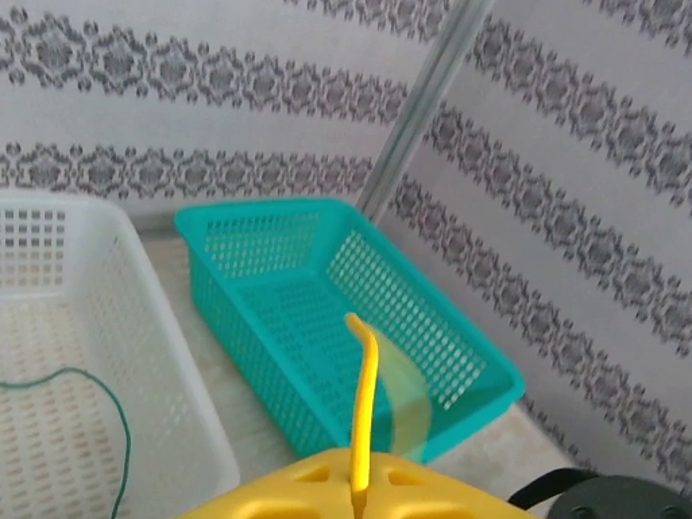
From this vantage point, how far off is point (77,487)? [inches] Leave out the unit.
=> 15.6
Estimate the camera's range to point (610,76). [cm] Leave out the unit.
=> 65.0
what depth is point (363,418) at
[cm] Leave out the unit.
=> 8.8
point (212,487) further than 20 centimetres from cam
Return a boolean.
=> true
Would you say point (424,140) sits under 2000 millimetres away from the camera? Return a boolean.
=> true
